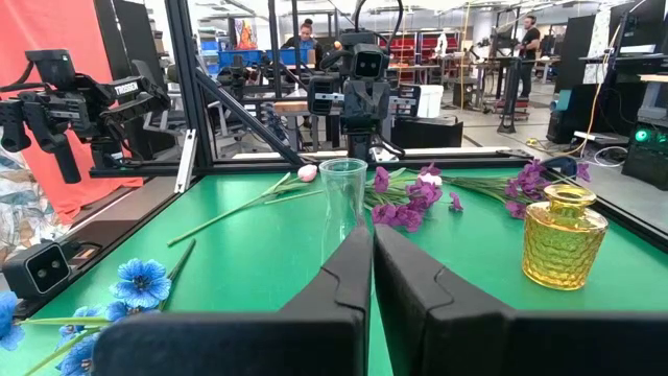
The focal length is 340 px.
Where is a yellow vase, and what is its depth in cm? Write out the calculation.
Position in the image: (565, 226)
Opposite edges: (553, 287), (573, 186)
Apparent span = √((573 - 553)² + (287 - 186)²) = 103 px
Real span ≈ 10.8 cm
Depth = focal length × real span / apparent span = 340 × 10.8 / 103 = 35.7 cm
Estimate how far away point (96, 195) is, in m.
2.89
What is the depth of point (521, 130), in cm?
428.6
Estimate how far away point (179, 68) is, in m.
0.70
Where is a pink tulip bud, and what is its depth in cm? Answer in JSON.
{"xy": [307, 172], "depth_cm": 69.4}
